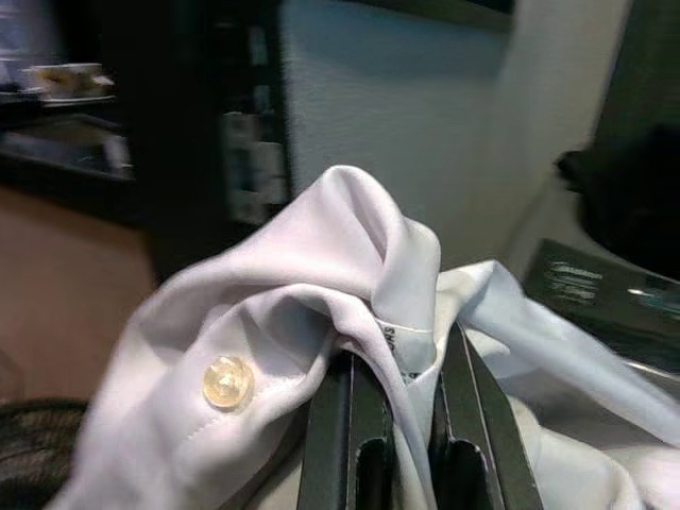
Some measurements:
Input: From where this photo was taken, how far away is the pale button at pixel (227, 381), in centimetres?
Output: It's about 8.6 cm away.
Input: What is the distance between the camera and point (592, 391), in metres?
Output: Somewhere near 0.096 m.
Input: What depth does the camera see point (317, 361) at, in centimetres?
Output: Estimated at 8.0 cm.
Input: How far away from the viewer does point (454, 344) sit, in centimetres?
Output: Its depth is about 8.2 cm.
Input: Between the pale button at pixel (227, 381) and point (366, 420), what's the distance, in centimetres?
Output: ~3.3 cm
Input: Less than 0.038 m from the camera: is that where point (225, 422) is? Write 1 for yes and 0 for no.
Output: 0
